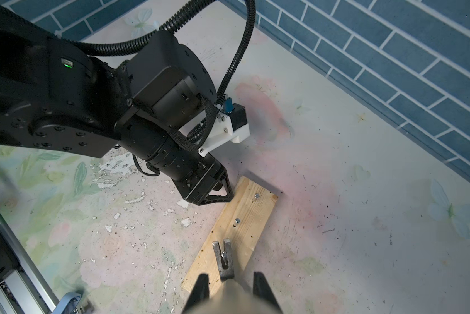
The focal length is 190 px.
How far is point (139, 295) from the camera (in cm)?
32.4
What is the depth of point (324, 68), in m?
0.51
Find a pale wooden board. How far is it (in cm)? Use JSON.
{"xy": [254, 212], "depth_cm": 33.8}
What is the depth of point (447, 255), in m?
0.37
